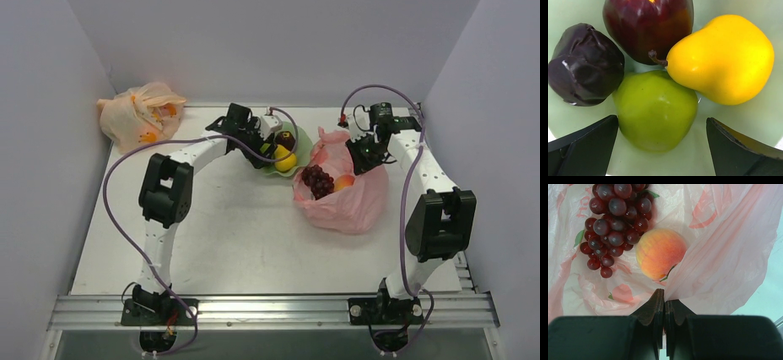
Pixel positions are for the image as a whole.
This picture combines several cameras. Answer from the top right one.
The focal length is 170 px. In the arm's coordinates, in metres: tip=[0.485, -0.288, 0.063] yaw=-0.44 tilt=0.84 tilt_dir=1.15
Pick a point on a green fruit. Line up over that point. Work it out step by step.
Green fruit: pixel (655, 108)
Spot straight below the gripper: (661, 120)
Offset right in the image: about -0.002 m
Offset up in the image: about 0.013 m
Image right, in the arm's axes = (cos(yaw), sin(yaw)) = (cos(-0.44), sin(-0.44)) = (0.905, -0.426)
Image up, in the arm's axes = (-sin(yaw), cos(yaw)) = (0.426, 0.905)
Move = offset right * image right + offset up * image up = -0.002 * (0.905, -0.426) + 0.013 * (0.426, 0.905) = (0.004, 0.013) m
Target = tip + move = (0.485, -0.288) + (0.004, 0.013) = (0.489, -0.275) m
Length of the move = sqrt(0.004^2 + 0.013^2) = 0.014 m
Already lined up (within 0.02 m)? 0.014 < 0.02, so yes
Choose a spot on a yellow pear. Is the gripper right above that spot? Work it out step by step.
Yellow pear: pixel (723, 56)
Spot straight below the gripper: (661, 120)
Offset right in the image: about 0.044 m
Offset up in the image: about 0.050 m
Image right, in the arm's axes = (cos(yaw), sin(yaw)) = (cos(-0.44), sin(-0.44)) = (0.905, -0.426)
Image up, in the arm's axes = (-sin(yaw), cos(yaw)) = (0.426, 0.905)
Move = offset right * image right + offset up * image up = 0.044 * (0.905, -0.426) + 0.050 * (0.426, 0.905) = (0.061, 0.027) m
Target = tip + move = (0.485, -0.288) + (0.061, 0.027) = (0.546, -0.261) m
Length of the move = sqrt(0.061^2 + 0.027^2) = 0.067 m
Lined up (within 0.02 m)? 0.067 >= 0.02, so no
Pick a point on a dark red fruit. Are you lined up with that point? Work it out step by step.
Dark red fruit: pixel (646, 27)
Spot straight below the gripper: (661, 120)
Offset right in the image: about -0.007 m
Offset up in the image: about 0.067 m
Image right, in the arm's axes = (cos(yaw), sin(yaw)) = (cos(-0.44), sin(-0.44)) = (0.905, -0.426)
Image up, in the arm's axes = (-sin(yaw), cos(yaw)) = (0.426, 0.905)
Move = offset right * image right + offset up * image up = -0.007 * (0.905, -0.426) + 0.067 * (0.426, 0.905) = (0.022, 0.064) m
Target = tip + move = (0.485, -0.288) + (0.022, 0.064) = (0.507, -0.224) m
Length of the move = sqrt(0.022^2 + 0.064^2) = 0.068 m
Lined up (within 0.02 m)? 0.068 >= 0.02, so no
